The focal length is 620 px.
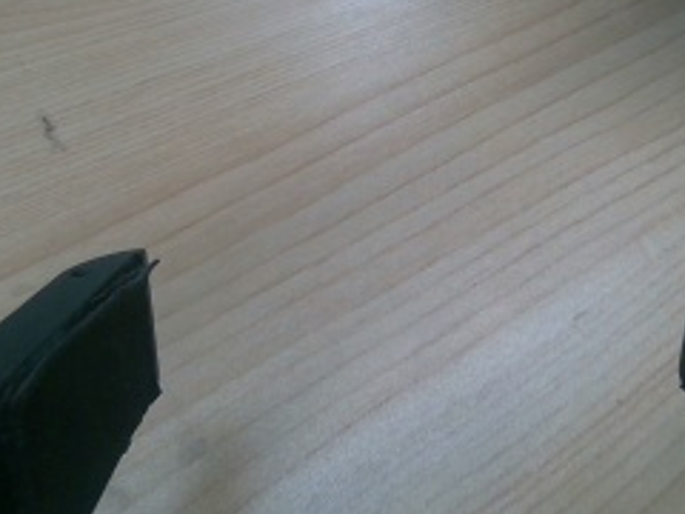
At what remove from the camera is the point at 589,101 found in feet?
0.573

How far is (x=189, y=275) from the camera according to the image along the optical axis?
14.6 cm

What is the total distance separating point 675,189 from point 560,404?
0.069m

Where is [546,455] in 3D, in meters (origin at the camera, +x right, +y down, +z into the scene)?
(0.040, 0.039, 0.122)

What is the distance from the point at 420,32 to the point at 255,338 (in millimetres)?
113

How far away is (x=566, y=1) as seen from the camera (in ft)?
0.656

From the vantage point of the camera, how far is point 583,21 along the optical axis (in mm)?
194

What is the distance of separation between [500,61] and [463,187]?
0.168 feet

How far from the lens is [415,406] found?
128 millimetres

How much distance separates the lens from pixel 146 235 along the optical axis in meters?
0.152

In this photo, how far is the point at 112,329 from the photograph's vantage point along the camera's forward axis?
82 millimetres

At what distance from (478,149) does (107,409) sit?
118 millimetres

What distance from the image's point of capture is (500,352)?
13.4 centimetres

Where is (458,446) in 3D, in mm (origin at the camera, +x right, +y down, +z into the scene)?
(23, 38, 123)

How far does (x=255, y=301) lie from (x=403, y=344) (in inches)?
1.37

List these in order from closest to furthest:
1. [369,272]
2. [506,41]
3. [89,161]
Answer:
[369,272] < [89,161] < [506,41]

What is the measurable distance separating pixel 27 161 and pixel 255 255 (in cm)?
7.1

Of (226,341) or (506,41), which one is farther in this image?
(506,41)

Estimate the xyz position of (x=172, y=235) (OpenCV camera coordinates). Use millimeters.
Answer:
(-41, -5, 152)

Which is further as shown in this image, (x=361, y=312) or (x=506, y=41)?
(x=506, y=41)

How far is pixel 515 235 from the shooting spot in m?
0.150

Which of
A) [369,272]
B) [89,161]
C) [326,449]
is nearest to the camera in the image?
[326,449]

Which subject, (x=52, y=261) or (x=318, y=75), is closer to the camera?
(x=52, y=261)
